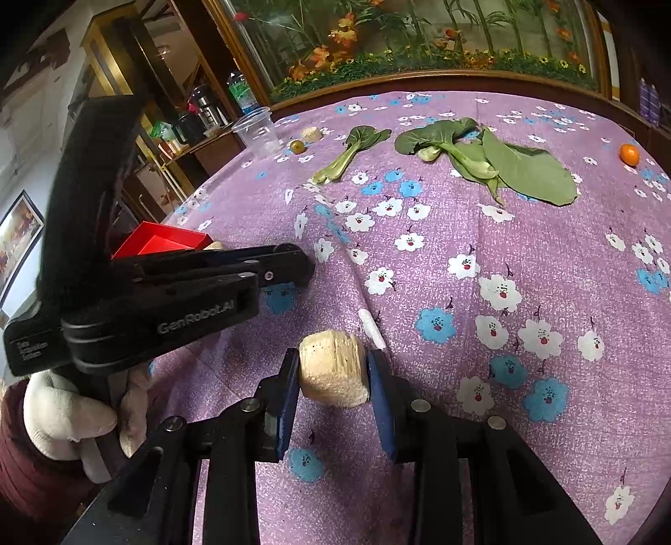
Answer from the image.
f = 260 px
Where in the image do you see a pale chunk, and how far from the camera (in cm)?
(333, 369), 10.2 cm
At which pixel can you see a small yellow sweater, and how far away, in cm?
This photo doesn't show any small yellow sweater.
